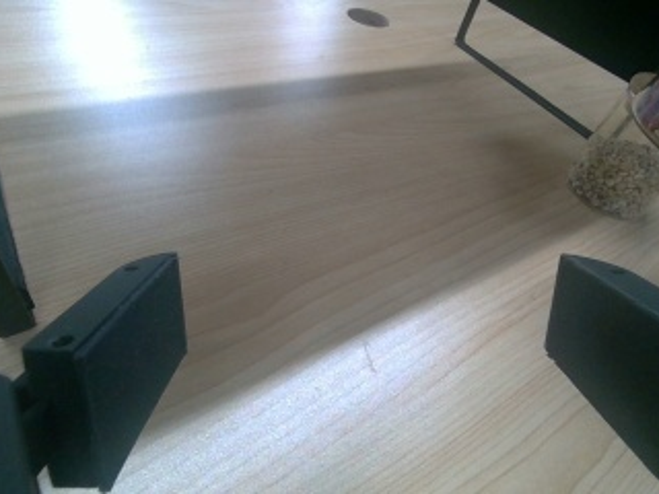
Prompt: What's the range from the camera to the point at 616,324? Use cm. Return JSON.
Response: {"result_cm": 8.0}

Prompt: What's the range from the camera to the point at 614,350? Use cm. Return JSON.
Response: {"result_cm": 8.0}

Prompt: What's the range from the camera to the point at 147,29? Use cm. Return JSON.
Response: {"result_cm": 36.8}

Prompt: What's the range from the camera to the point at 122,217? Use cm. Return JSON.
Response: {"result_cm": 22.1}

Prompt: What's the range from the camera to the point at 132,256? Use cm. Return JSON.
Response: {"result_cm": 20.6}

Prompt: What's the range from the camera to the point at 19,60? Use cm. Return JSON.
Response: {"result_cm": 29.9}

